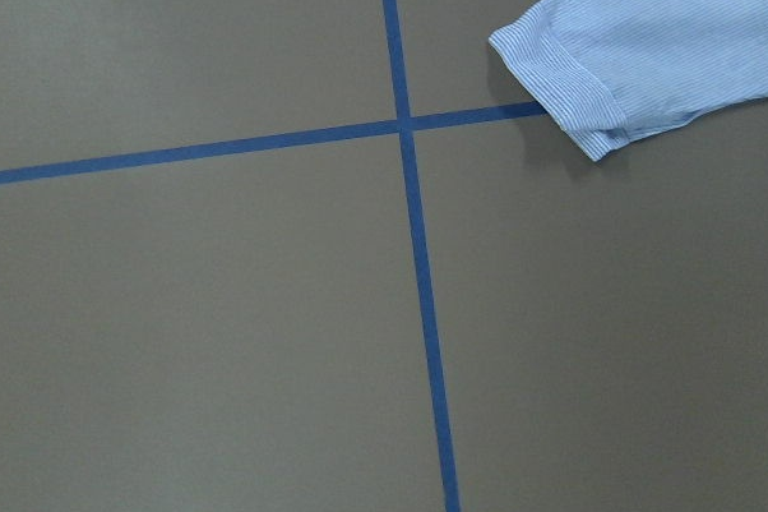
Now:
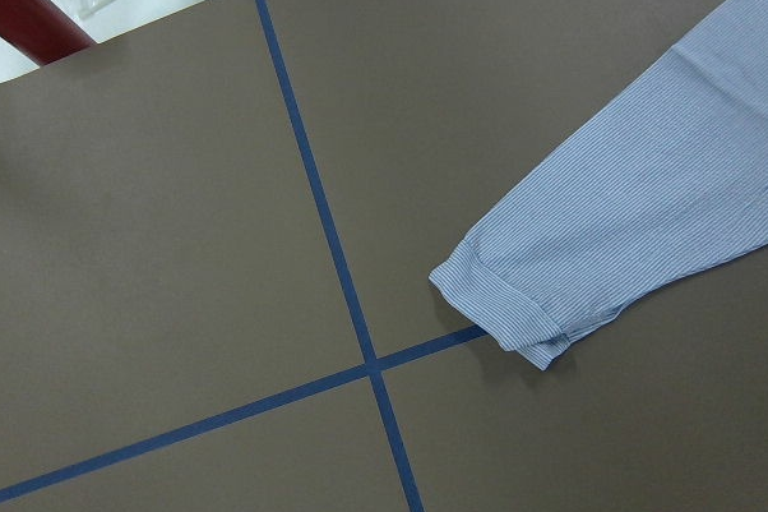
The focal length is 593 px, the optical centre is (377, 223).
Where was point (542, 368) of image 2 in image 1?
[595, 159]
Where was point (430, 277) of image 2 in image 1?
[491, 38]
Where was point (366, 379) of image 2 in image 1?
[395, 136]
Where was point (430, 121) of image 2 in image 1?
out of view
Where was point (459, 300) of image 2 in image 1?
[521, 67]
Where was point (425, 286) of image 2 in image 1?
[482, 48]
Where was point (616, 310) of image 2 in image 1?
[690, 116]
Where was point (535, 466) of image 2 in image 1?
[557, 258]
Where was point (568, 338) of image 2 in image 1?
[628, 136]
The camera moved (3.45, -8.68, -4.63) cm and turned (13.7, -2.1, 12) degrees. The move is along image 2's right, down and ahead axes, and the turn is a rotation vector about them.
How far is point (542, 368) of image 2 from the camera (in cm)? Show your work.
Match in image 1: (595, 159)
Lens distortion: small
With the camera's turn undone = (595, 159) rotated by (-13.7, 2.1, -12) degrees = (615, 254)
Disparity in y = 254 - 368 = -114 px
Pixels from centre = 254 - 223 = 31 px
Depth = (focal length * move down - pixels from centre * move ahead) / disparity = (593 * (-8.68) - 31 * (-4.63)) / (-114) = (-5147.24 - (-143.53)) / (-114) = -5003.71 / (-114) = 43.9 cm
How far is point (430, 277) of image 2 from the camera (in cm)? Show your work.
Match in image 1: (491, 38)
Lens distortion: small
With the camera's turn undone = (491, 38) rotated by (-13.7, 2.1, -12) degrees = (483, 163)
Disparity in y = 163 - 277 = -114 px
Pixels from centre = 163 - 223 = -60 px
Depth = (focal length * move down - pixels from centre * move ahead) / disparity = (593 * (-8.68) - (-60) * (-4.63)) / (-114) = (-5147.24 - 277.8) / (-114) = -5425.04 / (-114) = 47.6 cm
